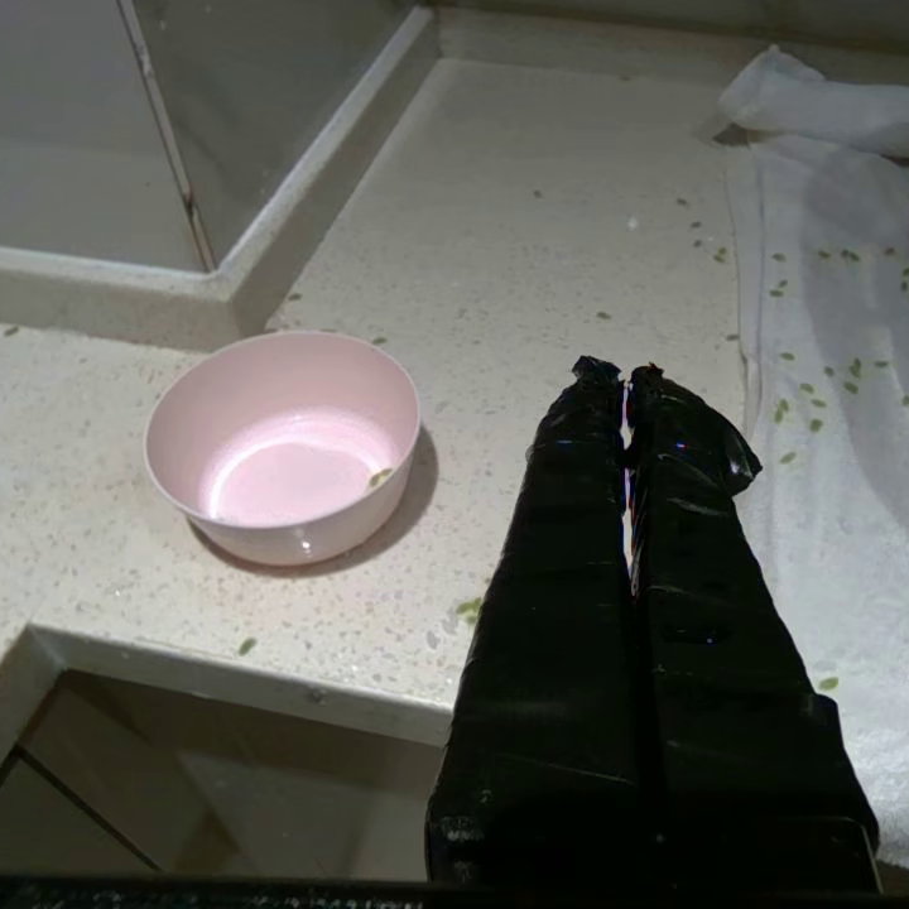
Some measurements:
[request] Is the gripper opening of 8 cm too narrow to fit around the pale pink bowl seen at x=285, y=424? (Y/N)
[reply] Y
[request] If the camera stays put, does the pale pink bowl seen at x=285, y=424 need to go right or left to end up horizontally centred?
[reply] Right
